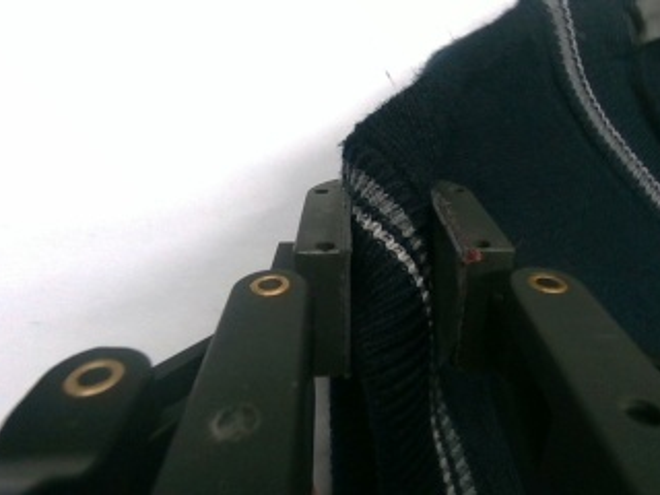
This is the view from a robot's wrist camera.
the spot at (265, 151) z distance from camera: 0.131 m
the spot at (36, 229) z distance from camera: 0.116 m
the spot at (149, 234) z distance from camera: 0.118 m
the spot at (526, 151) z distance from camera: 0.144 m
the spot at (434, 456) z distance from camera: 0.092 m
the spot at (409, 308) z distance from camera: 0.094 m
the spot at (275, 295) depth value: 0.076 m
